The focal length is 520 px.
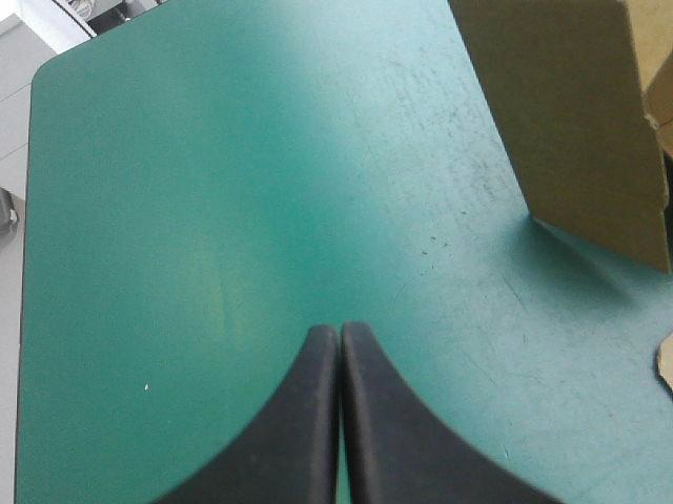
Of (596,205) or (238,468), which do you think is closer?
(238,468)

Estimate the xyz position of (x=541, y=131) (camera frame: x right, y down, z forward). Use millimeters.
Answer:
(112, -51, 281)

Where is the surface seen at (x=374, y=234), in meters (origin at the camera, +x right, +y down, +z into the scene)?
(0.033, 0.007, 0.402)

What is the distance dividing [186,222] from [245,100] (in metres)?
0.138

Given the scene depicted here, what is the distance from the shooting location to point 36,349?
1.507 ft

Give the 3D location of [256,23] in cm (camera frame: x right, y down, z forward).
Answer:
(-8.2, -21.9, 56.5)

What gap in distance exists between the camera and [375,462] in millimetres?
67

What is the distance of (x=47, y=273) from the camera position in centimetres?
49.5

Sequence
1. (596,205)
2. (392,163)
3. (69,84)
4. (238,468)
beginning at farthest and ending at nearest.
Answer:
(69,84), (392,163), (596,205), (238,468)

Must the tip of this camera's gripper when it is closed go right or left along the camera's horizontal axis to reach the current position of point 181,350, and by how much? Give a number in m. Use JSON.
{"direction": "left", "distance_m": 0.120}

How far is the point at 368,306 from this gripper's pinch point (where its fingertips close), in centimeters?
26.1

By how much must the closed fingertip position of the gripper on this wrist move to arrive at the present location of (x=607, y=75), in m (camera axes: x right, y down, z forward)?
(0.111, -0.094, 0.096)

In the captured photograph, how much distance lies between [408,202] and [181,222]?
208mm

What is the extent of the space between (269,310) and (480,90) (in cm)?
24.8

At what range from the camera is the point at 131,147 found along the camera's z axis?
0.539m

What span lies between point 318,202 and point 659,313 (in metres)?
0.251

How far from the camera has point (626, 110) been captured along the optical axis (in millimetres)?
225

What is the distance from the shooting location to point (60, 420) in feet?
1.376

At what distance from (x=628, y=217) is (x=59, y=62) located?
2.124ft

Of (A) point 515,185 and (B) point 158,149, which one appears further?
(B) point 158,149

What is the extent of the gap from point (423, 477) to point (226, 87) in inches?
20.34

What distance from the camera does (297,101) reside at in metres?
0.495

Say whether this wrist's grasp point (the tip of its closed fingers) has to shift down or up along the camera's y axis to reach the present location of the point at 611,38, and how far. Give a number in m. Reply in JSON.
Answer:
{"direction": "up", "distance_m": 0.103}

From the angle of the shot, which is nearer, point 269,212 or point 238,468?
point 238,468

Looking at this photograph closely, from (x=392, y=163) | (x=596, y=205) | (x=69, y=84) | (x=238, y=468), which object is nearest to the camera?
(x=238, y=468)

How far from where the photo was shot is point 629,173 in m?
0.260

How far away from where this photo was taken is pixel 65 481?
39.5 centimetres
